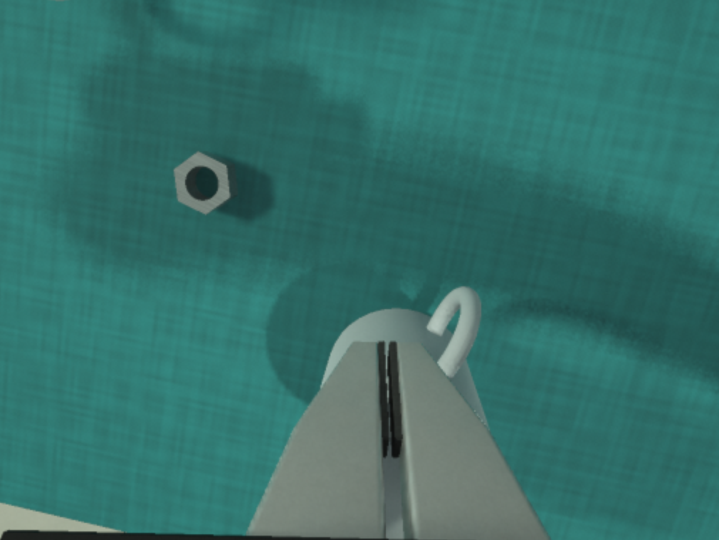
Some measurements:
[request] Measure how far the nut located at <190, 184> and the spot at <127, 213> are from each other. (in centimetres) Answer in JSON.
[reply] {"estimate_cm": 5}
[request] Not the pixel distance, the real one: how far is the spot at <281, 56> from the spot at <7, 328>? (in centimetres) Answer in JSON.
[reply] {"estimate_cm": 26}
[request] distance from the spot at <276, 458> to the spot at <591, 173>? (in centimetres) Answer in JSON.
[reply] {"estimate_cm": 27}
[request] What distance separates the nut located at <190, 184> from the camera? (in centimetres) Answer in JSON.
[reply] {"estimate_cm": 32}
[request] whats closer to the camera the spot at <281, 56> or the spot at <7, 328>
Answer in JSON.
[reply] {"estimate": "spot at <281, 56>"}
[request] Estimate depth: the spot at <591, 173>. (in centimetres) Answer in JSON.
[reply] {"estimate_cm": 31}
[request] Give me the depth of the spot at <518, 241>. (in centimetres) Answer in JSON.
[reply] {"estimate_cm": 32}
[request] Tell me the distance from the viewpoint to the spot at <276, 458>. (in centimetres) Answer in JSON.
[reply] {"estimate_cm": 37}
